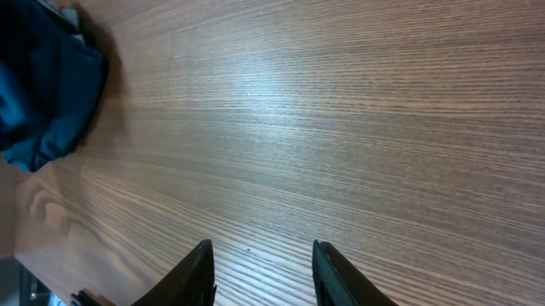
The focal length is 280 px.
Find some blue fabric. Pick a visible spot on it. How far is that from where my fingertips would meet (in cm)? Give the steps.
Where the fingertips would meet: pixel (269, 253), depth ≈ 9.5 cm
Blue fabric: pixel (54, 68), depth ≈ 41.6 cm
Ahead = object depth − fingertip depth = 41.6 − 9.5 = 32.1 cm
Right of the fingertips ≈ -32.8 cm
Down from the fingertips ≈ -16.3 cm
Distance = √(ahead² + right² + down²) = √(32.1² + (-32.8)² + (-16.3)²) = 48.7 cm
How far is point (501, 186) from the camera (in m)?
0.19
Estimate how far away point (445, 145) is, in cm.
20.3
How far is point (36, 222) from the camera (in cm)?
64.5
